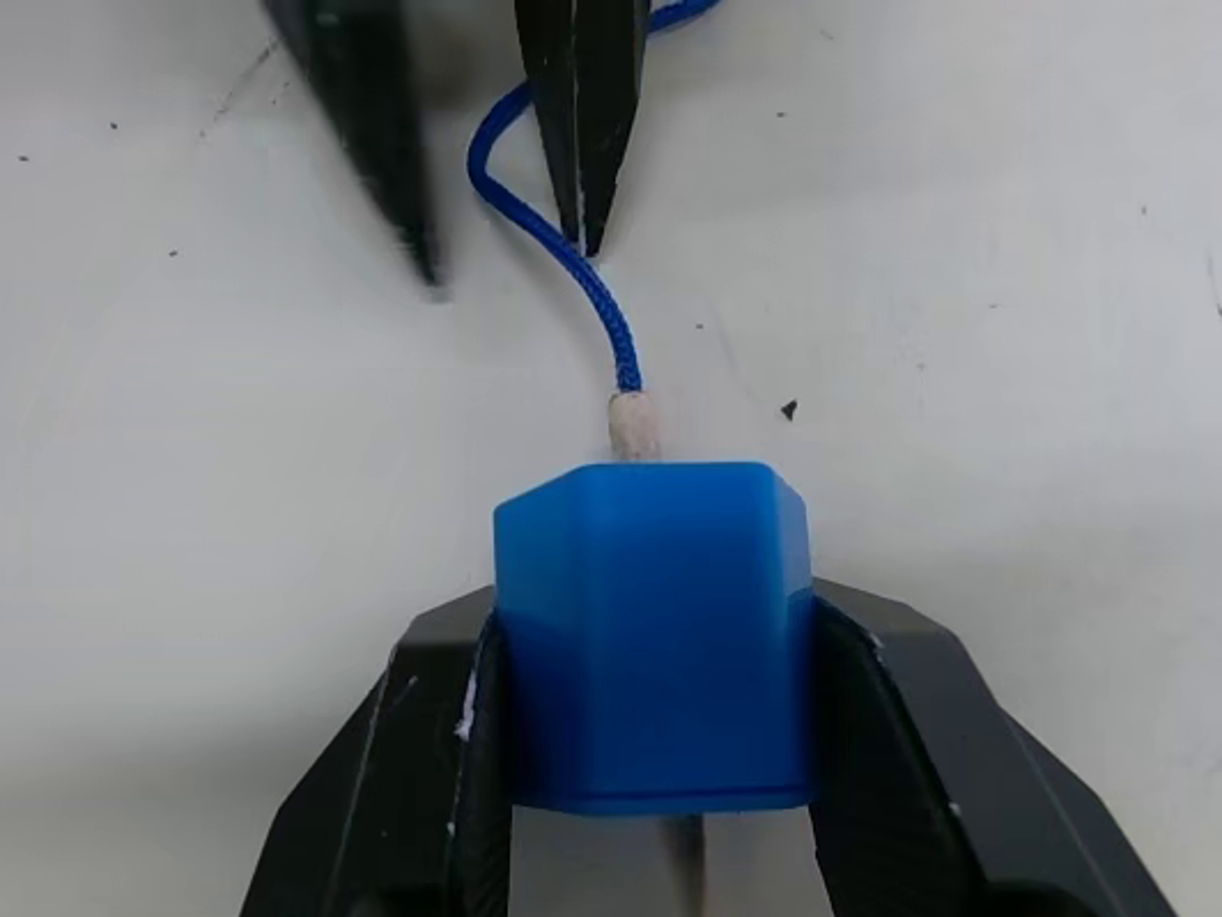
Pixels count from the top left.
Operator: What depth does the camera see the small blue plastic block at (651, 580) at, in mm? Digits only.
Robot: 78
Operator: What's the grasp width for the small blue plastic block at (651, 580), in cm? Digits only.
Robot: 2.8
